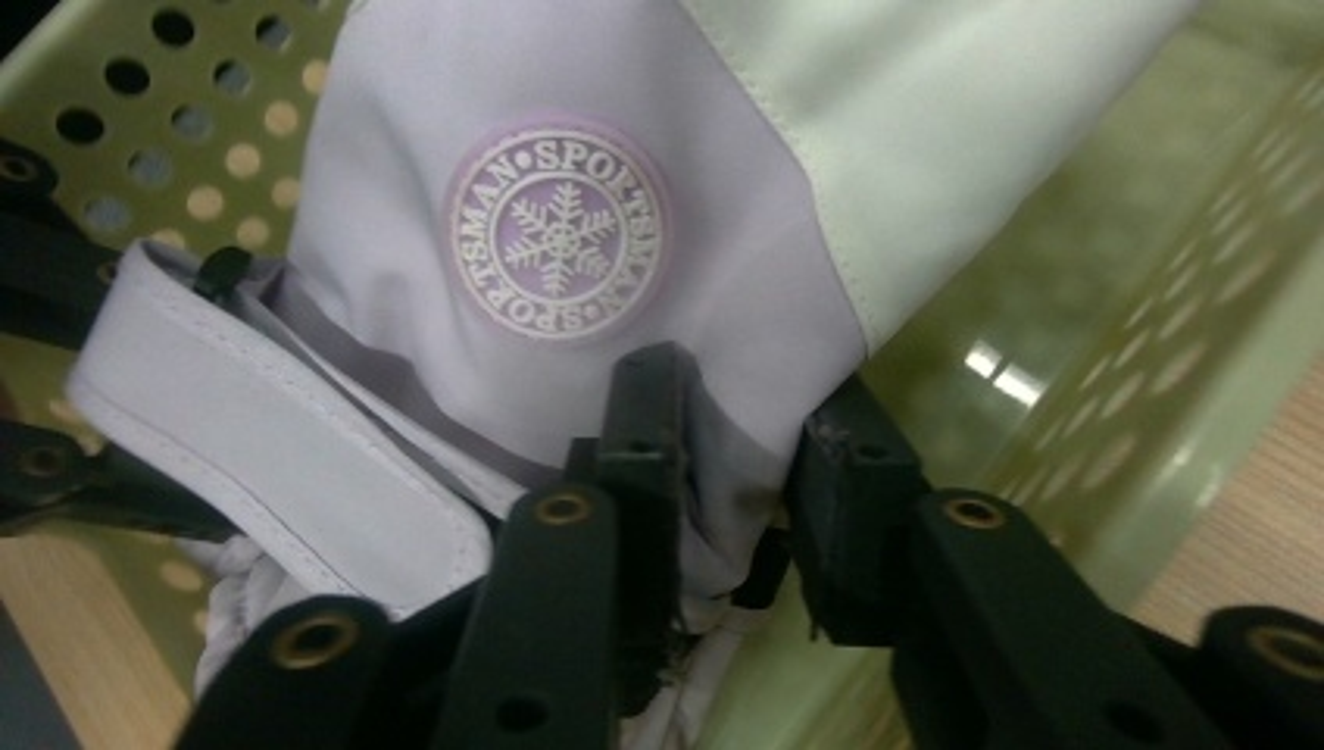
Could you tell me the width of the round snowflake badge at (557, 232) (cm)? Roughly 2.7 centimeters.
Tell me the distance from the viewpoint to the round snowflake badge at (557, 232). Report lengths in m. Roughly 0.088 meters.
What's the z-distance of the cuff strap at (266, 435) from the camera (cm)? Roughly 8.7 centimeters.
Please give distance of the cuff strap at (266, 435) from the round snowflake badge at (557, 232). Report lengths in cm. Roughly 4.6 centimeters.
